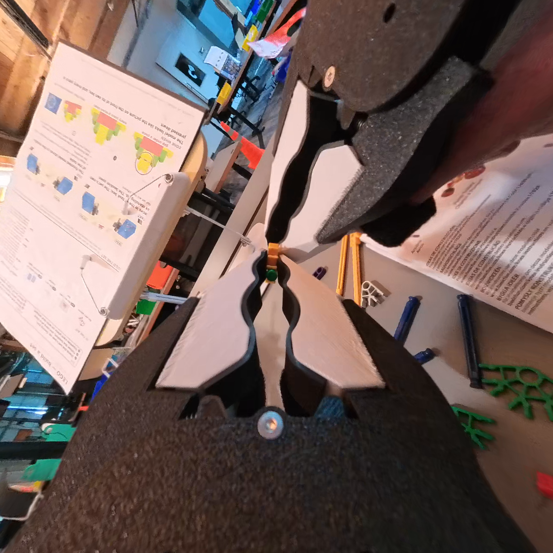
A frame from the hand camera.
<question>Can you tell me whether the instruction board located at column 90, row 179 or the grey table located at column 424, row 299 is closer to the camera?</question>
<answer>the grey table</answer>
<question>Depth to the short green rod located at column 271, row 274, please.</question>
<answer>~13.2 cm</answer>
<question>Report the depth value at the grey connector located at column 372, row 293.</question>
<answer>~20.1 cm</answer>
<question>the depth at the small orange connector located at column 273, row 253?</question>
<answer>~13.5 cm</answer>
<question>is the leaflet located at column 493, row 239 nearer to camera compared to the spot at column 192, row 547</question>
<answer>no</answer>
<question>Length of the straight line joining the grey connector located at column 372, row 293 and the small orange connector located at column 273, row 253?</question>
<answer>~11.1 cm</answer>
